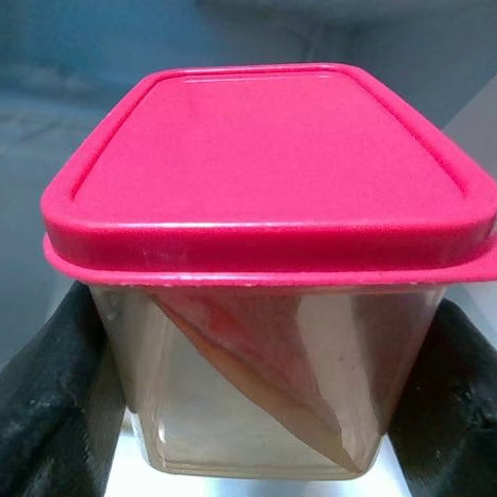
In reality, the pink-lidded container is 7.3 cm wide.
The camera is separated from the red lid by 6.5 cm.
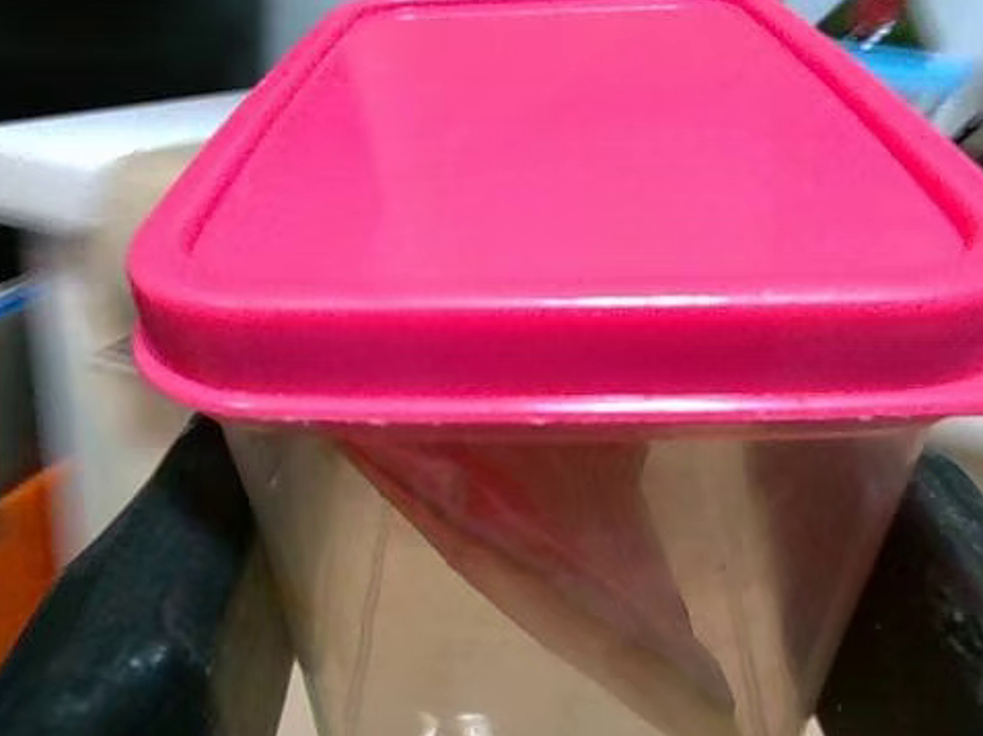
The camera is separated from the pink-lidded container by 5.4 cm.
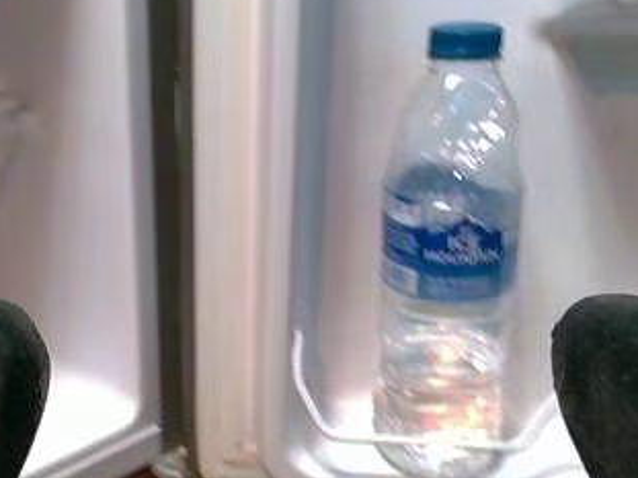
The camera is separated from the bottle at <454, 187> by 35.4 cm.
